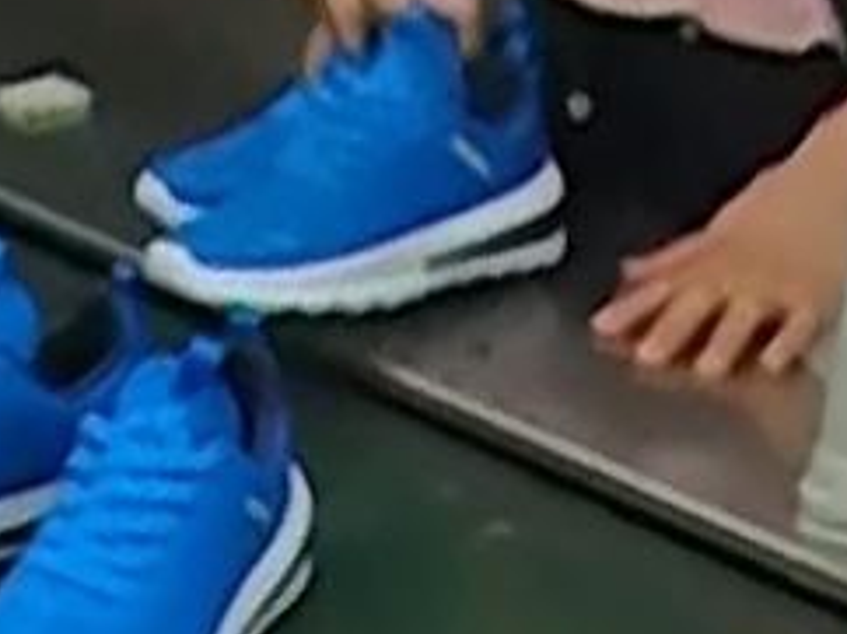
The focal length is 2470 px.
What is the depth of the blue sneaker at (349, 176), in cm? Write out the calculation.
Edge pixels: (140, 252), (550, 140)
Real size across the view ≈ 20.6 cm
Size in the image = sqrt((550 - 140)^2 + (252 - 140)^2) = 425 px
Depth = focal length * real size / size in the image = 2470 * 20.6 / 425 = 119.7 cm
